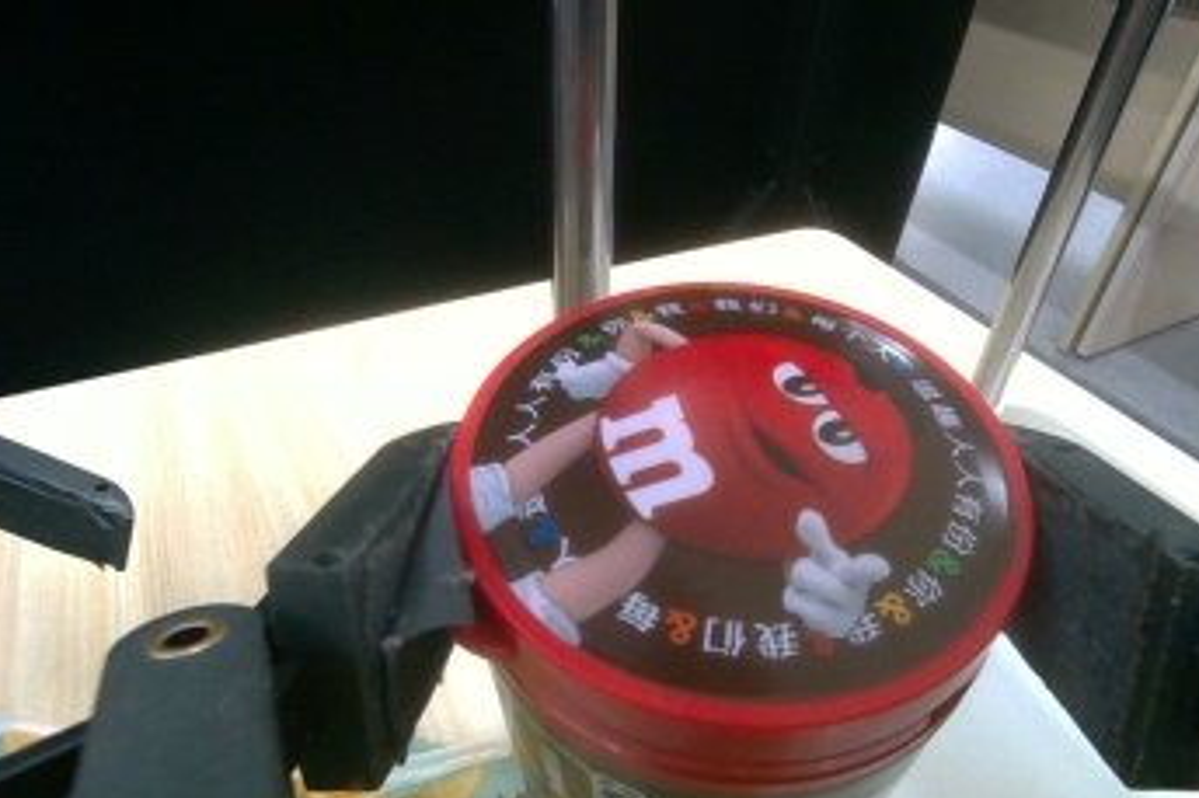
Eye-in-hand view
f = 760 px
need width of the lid 59 mm.
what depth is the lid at 79 mm.
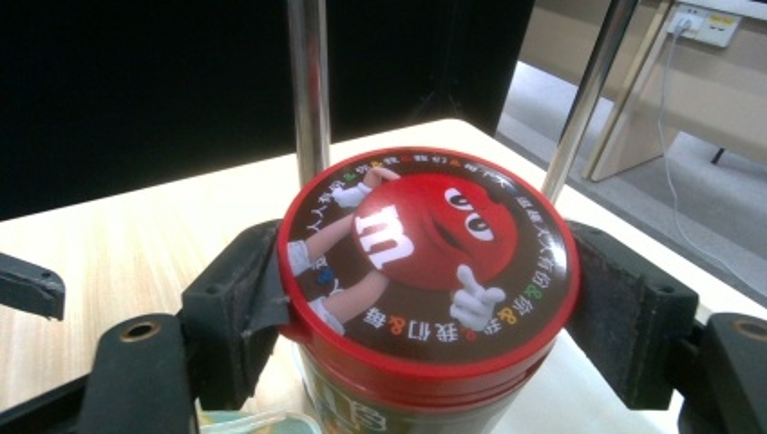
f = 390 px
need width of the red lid 58 mm.
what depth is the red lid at 80 mm.
